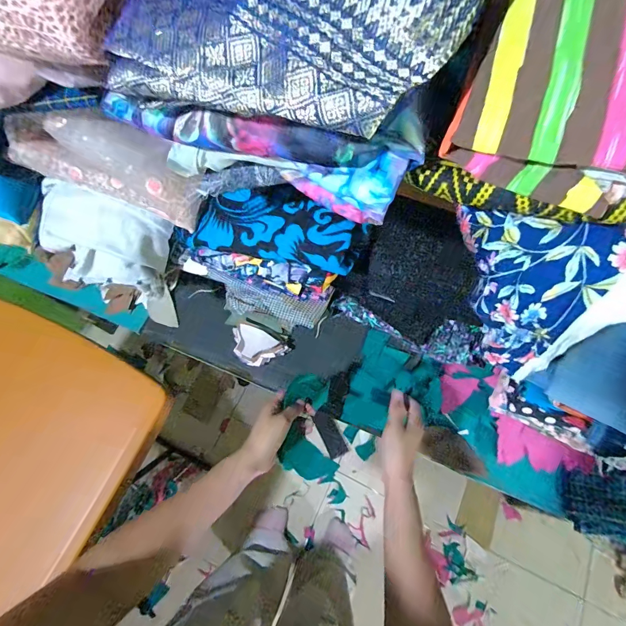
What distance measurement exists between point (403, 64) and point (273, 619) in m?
1.151

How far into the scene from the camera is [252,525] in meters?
1.163

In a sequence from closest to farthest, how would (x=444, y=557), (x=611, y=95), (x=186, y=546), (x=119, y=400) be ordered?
(x=611, y=95) → (x=186, y=546) → (x=119, y=400) → (x=444, y=557)

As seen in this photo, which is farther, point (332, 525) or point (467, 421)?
point (332, 525)

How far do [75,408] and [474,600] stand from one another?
1.236 m

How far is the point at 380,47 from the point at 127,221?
0.373 m

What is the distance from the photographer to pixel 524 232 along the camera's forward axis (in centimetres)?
21.0

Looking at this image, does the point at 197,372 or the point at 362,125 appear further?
the point at 197,372

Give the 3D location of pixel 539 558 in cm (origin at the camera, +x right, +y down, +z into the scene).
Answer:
(71.1, 77.1, 113.7)

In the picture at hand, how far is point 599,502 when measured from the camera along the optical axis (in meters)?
0.601

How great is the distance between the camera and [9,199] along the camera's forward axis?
0.503 m

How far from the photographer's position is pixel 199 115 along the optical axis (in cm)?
21.9

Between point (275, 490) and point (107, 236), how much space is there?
1.040 meters

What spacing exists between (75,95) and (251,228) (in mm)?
174

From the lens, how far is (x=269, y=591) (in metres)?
0.944

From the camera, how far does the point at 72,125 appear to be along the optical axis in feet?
1.119

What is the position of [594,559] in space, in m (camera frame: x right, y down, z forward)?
(0.884, 0.775, 1.139)

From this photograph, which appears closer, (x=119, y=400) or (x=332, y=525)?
(x=119, y=400)

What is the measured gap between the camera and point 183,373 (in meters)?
1.309

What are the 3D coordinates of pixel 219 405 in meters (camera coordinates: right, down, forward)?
(-0.342, 0.340, 1.324)

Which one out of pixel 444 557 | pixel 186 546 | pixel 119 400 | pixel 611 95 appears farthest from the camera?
pixel 444 557

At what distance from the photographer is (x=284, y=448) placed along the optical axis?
1.716 feet

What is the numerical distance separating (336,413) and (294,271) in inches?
38.08
